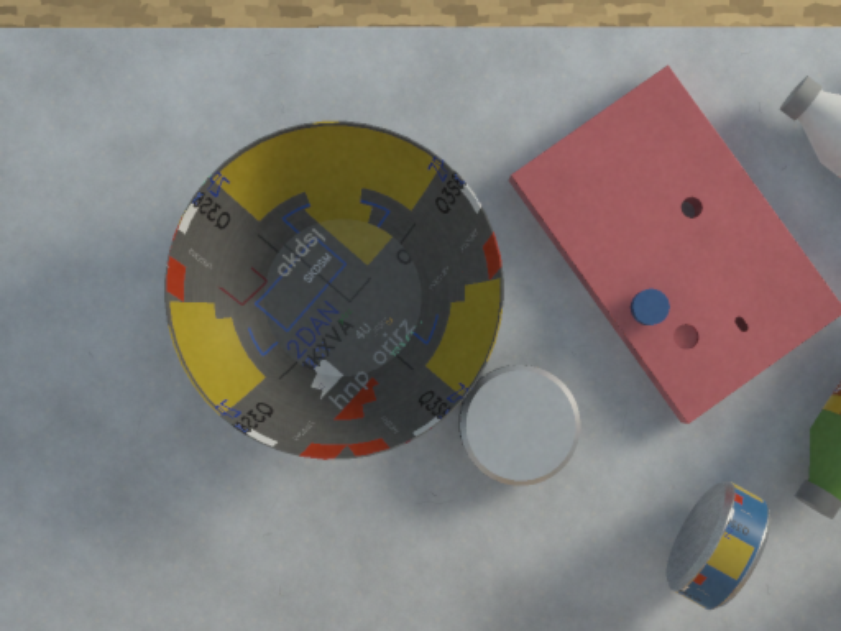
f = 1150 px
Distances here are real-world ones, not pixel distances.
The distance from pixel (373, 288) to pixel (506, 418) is 13.6 centimeters.
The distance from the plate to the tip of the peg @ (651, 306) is 1.2 centimeters.
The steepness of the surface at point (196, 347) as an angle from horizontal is 64 deg.
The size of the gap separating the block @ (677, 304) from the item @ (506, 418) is 5.6 centimeters.
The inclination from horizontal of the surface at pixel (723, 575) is 22 deg.
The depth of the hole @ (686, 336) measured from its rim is 0.6 centimeters.
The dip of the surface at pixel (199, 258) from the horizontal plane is 60 deg.
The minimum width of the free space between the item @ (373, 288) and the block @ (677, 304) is 6.1 centimeters.
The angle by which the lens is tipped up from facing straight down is 3 deg.
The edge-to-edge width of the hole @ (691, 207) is 1.6 centimeters.
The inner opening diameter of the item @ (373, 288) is 22.1 centimeters.
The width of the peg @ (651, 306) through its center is 2.6 centimeters.
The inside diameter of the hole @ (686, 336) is 1.8 centimeters.
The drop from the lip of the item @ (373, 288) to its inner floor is 8.4 centimeters.
